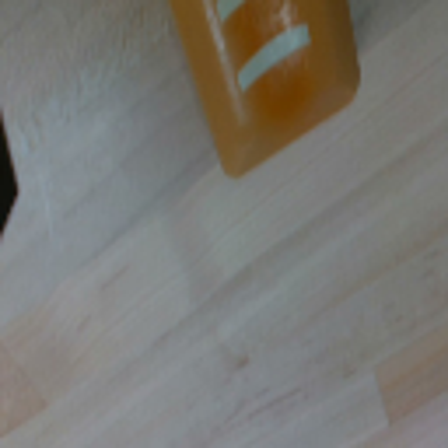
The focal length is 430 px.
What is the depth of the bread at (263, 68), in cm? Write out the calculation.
Actual span ~ 4.6 cm
Endpoints: (198, 90), (351, 39)
Span in pixels = sqrt((351 - 198)**2 + (90 - 39)**2) = 161 px
Distance from the camera = focal length * actual span / span in pixels = 430 * 4.6 / 161 = 12.3 cm
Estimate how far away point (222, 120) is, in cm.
13.1
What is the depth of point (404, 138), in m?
0.160
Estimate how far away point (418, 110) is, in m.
0.156
